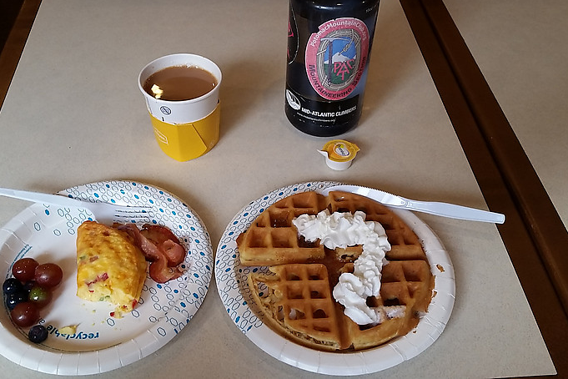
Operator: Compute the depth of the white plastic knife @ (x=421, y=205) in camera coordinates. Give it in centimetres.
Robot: Its depth is about 70.2 cm.
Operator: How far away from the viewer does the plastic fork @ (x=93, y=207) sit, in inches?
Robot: Somewhere near 28.3 in.
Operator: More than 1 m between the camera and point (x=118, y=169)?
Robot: nope
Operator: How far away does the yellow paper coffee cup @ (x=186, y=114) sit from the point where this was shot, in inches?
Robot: 28.8 in.
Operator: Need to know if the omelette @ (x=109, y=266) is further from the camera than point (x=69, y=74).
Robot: nope
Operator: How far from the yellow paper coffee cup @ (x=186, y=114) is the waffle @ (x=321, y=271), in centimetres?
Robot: 20.5 cm
